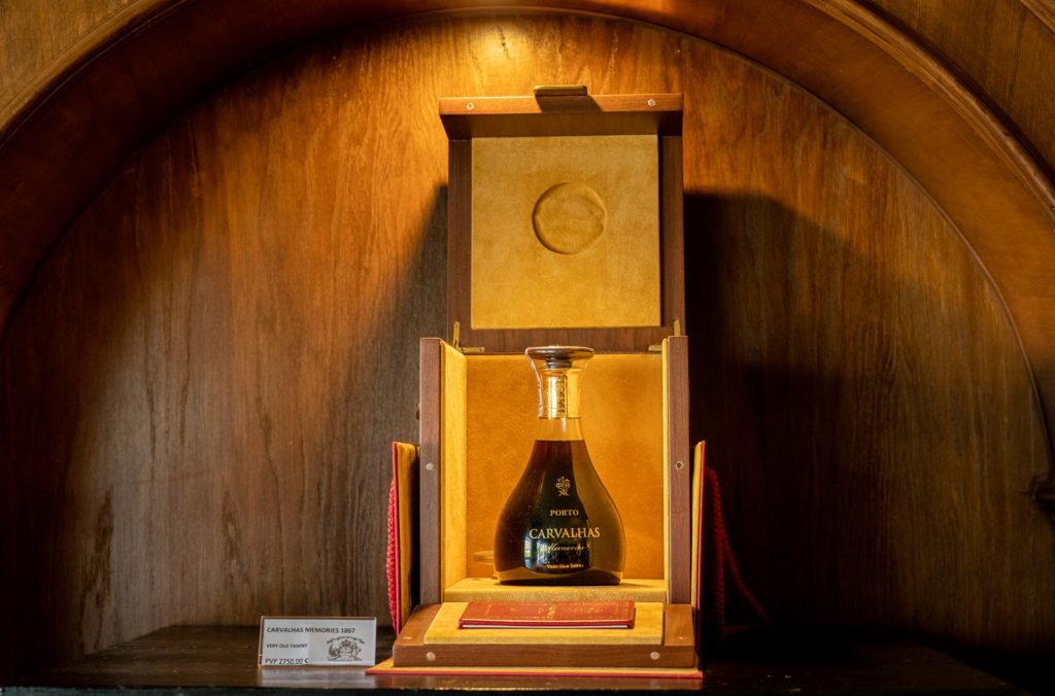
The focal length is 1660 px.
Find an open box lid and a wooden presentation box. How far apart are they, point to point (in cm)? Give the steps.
Open box lid: pixel (565, 219), depth ≈ 168.3 cm
Wooden presentation box: pixel (565, 286), depth ≈ 166.6 cm
Offset in the image plane ≈ 6.8 cm
Depth offset = 168.3 − 166.6 = 1.7 cm
Total distance = √(offset in the image plane² + depth offset²) = √(6.8² + 1.7²) = 7.0 cm
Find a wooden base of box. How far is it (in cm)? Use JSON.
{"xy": [546, 653], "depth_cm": 140.5}
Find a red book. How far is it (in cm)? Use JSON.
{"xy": [548, 616], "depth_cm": 143.2}
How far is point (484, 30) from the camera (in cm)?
183.1
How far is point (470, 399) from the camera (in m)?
1.702
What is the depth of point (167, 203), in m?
1.843
